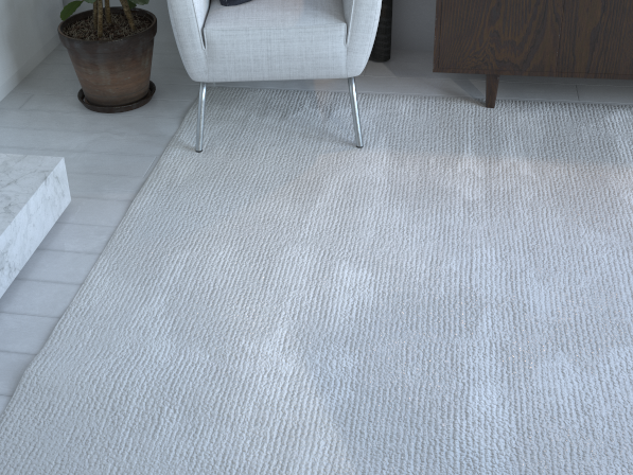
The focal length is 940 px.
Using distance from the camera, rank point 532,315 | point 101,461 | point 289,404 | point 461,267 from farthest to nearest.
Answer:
point 461,267 > point 532,315 > point 289,404 > point 101,461

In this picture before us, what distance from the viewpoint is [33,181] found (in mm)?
2302

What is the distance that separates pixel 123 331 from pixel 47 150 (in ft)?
3.12

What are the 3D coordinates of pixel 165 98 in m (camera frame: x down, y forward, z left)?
(-0.46, 3.06, 0.50)

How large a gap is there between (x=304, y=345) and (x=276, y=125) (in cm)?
104

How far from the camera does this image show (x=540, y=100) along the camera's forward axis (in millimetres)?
2992

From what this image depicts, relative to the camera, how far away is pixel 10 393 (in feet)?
6.20

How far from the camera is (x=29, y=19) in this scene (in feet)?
10.5

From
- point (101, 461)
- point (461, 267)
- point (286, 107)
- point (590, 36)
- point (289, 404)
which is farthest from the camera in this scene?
point (286, 107)

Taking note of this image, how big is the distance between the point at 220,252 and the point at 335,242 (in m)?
0.28

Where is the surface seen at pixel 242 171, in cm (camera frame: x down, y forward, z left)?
(-19, 264, 21)

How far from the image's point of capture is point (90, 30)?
115 inches

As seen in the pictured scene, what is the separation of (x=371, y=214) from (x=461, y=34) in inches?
28.2

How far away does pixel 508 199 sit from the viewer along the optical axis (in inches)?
97.5

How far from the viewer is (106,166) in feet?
8.78

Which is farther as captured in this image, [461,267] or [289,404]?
[461,267]

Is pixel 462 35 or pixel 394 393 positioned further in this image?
pixel 462 35

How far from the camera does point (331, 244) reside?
2.32 metres

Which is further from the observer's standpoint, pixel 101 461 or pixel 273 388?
pixel 273 388

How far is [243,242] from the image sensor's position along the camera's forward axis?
2333 mm

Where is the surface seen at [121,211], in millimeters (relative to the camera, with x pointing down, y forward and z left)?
(-68, 2470, 519)

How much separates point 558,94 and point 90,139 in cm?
148

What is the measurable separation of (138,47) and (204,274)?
0.98 metres
